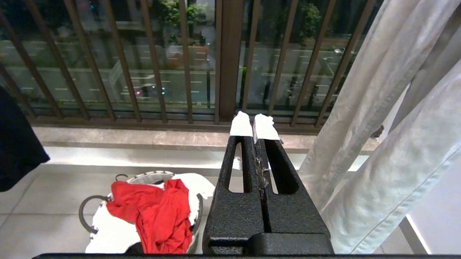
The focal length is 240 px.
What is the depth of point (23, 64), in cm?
95.1
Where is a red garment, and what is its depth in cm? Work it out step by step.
Position in the image: (151, 207)
Edge pixels: (120, 218), (188, 216)
Size in pixels = √((188 - 120)² + (218 - 216)²) = 68 px
Actual size ≈ 23.7 cm
Depth = focal length × actual size / size in pixels = 240 × 23.7 / 68 = 83.6 cm
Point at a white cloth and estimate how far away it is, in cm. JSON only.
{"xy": [199, 185], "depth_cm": 87.9}
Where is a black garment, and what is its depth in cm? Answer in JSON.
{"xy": [23, 155], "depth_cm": 67.7}
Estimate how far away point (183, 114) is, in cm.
116.5
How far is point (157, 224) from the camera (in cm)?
73.0
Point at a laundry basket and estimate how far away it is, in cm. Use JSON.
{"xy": [154, 177], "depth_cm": 93.9}
